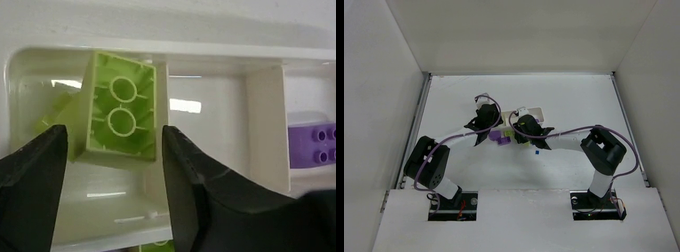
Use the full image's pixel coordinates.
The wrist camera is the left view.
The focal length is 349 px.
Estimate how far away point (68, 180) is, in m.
0.21
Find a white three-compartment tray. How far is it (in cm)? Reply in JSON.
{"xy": [202, 48], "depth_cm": 18.7}
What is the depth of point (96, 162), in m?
0.15
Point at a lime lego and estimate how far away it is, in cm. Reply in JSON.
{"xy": [120, 108], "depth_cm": 14.4}
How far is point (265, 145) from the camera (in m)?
0.24
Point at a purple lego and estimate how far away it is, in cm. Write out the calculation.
Pixel: (316, 139)
Edges: (313, 123), (317, 167)
Apparent size = √((317 − 313)² + (167 − 123)²) = 44 px
Real size ≈ 3.3 cm
Depth = focal length × real size ÷ apparent size = 349 × 3.3 ÷ 44 = 26.2 cm
